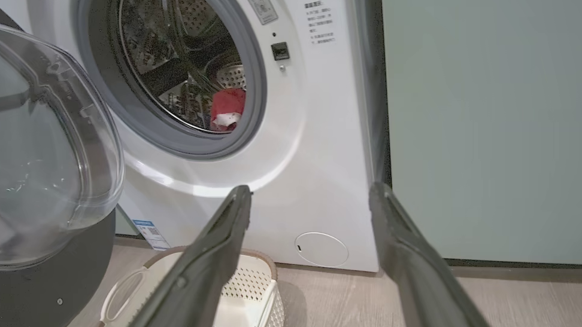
- Compare point <430, 144> with point <519, 106>: which one is closer to the camera?
- Looks like point <519, 106>.
- I'd like the distance from the camera to point <494, 158>.
- It's about 38 centimeters away.
- distance camera point <507, 30>
- Estimated at 29 centimeters.
- Compute the norm of the vector from point <457, 158> to point <494, 158>.
- Just about 5 centimeters.
- I want to know how far point <494, 156> is from the camera.
- Roughly 38 centimeters from the viewpoint.
